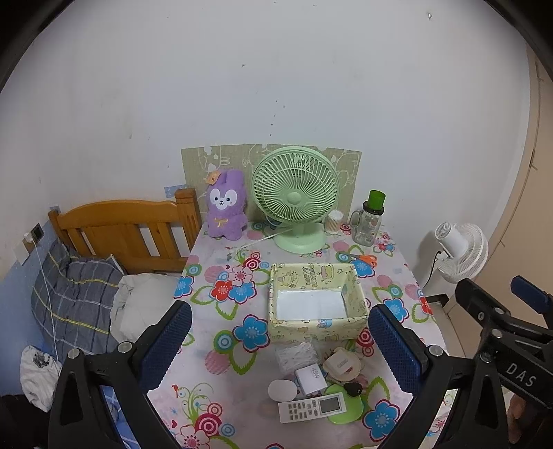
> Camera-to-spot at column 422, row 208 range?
76.4 cm.
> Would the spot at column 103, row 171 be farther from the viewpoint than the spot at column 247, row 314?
Yes.
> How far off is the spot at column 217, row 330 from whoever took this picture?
44.3 cm.
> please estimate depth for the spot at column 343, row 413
29.1 cm.
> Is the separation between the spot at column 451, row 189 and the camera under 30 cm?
No.
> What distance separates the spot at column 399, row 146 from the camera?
60.3 cm.
